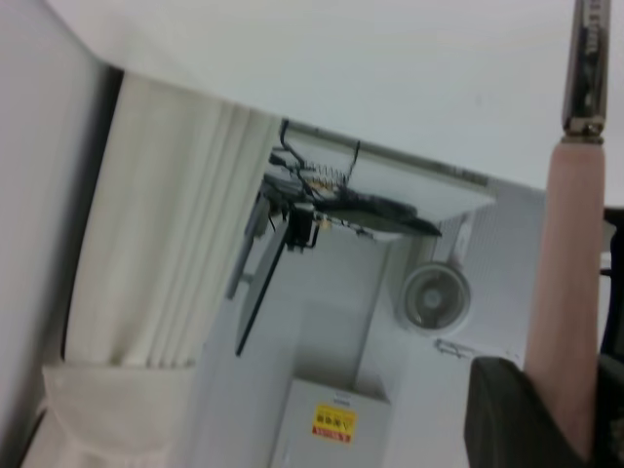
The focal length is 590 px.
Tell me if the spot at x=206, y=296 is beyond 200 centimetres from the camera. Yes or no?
no
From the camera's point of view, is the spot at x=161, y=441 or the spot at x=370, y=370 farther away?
the spot at x=370, y=370
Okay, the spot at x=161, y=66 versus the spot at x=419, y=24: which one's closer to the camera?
the spot at x=419, y=24
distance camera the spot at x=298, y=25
42.9 centimetres
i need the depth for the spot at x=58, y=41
59.9 centimetres
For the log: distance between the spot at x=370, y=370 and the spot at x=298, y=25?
183.5 centimetres
